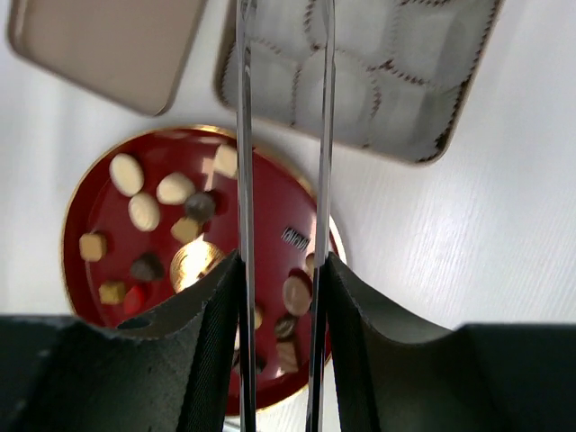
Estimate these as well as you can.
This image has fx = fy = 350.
<question>Ignore everything else; how wide is the chocolate near (147, 269)? In inches, please. Return JSON.</question>
<answer>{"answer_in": 1.2}</answer>
<question>Determine the distance from the chocolate near (147, 269) to the red plate near (284, 202). In inches, please. Return JSON.</question>
<answer>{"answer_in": 6.3}</answer>
